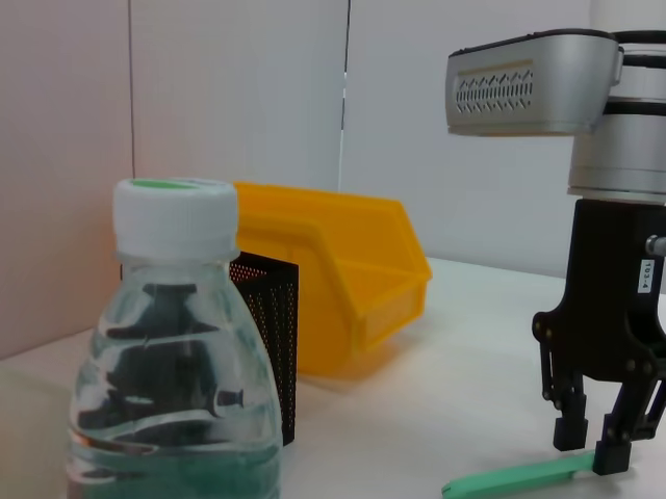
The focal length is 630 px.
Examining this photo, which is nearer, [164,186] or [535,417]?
[164,186]

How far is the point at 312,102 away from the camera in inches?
32.06

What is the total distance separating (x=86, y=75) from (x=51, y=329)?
0.674ft

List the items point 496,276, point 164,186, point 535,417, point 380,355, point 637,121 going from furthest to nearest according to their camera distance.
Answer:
point 496,276 → point 380,355 → point 535,417 → point 637,121 → point 164,186

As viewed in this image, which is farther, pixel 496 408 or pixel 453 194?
pixel 453 194

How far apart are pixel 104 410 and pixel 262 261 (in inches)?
8.69

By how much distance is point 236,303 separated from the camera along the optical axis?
6.88 inches

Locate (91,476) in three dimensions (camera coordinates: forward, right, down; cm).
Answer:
(16.0, -5.8, 5.6)

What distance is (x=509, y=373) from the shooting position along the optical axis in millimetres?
498

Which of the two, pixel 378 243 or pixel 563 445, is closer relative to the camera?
pixel 563 445

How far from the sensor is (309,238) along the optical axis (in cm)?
43.6

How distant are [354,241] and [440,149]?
33.3 centimetres

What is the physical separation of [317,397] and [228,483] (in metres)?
0.283

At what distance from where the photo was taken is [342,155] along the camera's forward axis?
90.0 centimetres

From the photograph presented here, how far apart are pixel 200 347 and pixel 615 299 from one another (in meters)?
0.232

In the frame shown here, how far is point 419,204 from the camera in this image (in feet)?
2.847

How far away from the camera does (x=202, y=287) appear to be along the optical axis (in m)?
0.164

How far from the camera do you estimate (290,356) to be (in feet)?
1.201

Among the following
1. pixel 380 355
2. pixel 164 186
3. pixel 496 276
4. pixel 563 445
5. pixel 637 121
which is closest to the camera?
pixel 164 186

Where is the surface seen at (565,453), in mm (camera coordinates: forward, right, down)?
(385, 144, 122)

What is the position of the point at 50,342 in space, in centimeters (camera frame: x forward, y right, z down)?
(51.8, -22.3, 7.4)

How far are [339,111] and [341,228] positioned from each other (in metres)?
0.360

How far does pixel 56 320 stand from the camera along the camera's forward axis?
1.704 ft
